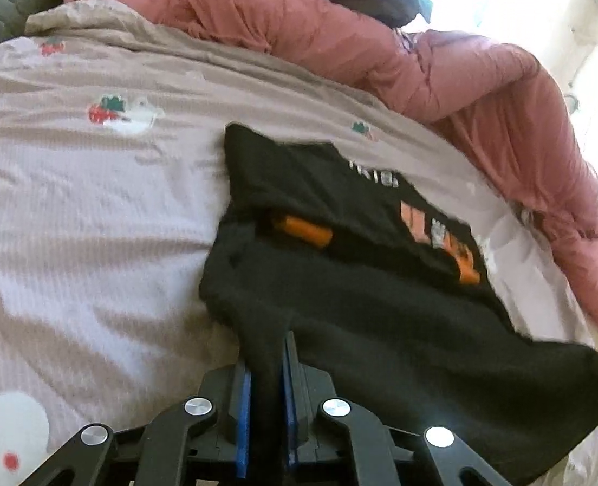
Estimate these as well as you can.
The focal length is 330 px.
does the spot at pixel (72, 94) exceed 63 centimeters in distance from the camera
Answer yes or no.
No
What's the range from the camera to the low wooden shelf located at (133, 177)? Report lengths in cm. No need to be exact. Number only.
No low wooden shelf in this image
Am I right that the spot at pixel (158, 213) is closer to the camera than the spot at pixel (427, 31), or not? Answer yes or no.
Yes
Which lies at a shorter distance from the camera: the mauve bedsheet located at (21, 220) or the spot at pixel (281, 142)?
mauve bedsheet located at (21, 220)
